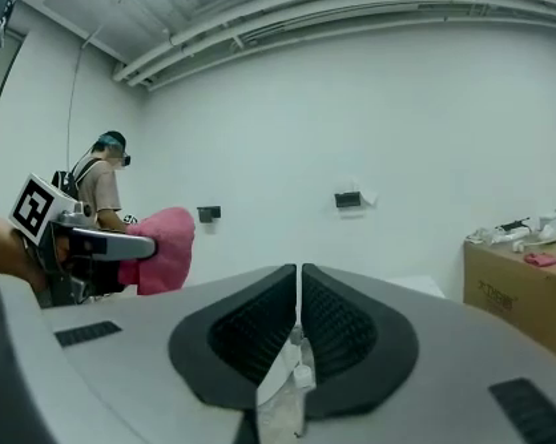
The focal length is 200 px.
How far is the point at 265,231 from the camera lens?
1.532 meters

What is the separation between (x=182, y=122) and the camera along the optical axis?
5.667ft

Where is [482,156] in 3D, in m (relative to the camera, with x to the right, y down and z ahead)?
(1.390, -0.364, 0.916)

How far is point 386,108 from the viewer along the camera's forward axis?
43.51 inches

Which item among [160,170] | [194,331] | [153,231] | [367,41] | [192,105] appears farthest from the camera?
[160,170]

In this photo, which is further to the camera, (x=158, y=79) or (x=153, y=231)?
(x=158, y=79)

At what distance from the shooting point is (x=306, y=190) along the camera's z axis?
4.540 ft

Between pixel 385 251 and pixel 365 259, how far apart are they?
0.471ft

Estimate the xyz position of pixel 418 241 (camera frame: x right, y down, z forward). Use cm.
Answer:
(91.1, 16.9, 116.8)

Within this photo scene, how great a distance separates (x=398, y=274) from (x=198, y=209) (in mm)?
1558

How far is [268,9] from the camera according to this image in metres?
0.984

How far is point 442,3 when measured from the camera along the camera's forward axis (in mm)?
627

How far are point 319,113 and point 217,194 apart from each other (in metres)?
1.042

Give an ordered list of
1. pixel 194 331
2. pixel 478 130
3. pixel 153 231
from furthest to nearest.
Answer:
pixel 478 130 → pixel 153 231 → pixel 194 331

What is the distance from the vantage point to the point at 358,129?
1197 mm

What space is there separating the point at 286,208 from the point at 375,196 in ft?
2.050

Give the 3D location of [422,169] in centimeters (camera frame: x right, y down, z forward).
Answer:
(94.7, -30.5, 109.0)

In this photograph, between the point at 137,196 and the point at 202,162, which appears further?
the point at 137,196

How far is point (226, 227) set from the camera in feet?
5.408

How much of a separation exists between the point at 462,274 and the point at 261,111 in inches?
75.97

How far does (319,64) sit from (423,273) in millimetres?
1725

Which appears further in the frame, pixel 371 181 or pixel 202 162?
pixel 202 162

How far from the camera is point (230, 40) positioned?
132.7 centimetres
